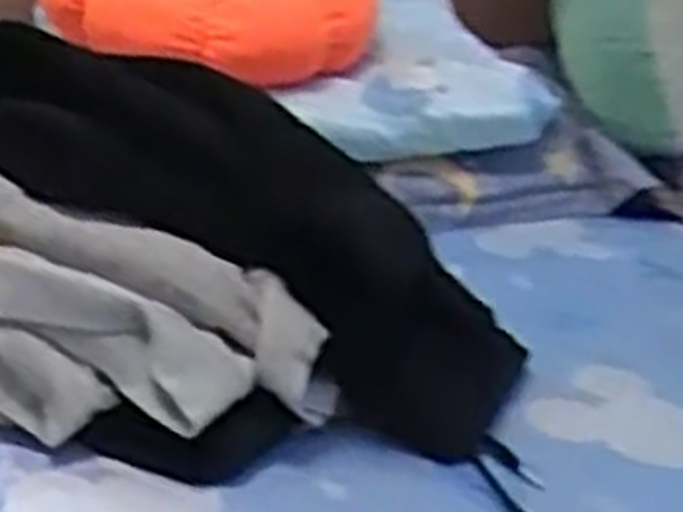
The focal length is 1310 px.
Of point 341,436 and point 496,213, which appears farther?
point 496,213

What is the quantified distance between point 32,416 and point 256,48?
0.45m

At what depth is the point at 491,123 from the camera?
4.305ft

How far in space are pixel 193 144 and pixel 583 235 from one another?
22.58 inches

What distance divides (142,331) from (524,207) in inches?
22.85

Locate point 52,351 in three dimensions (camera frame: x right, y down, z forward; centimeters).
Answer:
(-19.2, 6.3, 86.0)

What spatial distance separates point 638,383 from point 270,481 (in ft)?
1.11

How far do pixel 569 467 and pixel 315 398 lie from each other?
0.19m

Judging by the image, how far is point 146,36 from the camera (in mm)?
1206

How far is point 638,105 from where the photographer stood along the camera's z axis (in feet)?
4.52

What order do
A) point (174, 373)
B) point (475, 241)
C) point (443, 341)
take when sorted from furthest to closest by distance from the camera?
point (475, 241) > point (443, 341) > point (174, 373)

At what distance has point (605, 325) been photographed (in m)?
1.12

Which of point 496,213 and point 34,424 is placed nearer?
point 34,424

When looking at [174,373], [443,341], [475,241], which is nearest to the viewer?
[174,373]

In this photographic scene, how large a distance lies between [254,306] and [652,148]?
2.130ft

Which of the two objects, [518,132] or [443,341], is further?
[518,132]

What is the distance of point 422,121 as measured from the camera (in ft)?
4.23

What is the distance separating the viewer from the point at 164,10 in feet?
3.88

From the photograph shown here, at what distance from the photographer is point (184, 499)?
33.05 inches

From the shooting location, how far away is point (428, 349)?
0.92 metres

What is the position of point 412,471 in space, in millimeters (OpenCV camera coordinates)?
(47, 145, 894)

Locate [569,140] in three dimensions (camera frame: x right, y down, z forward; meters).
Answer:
(0.235, -0.119, 1.363)

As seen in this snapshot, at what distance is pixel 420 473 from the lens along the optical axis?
89.4 cm
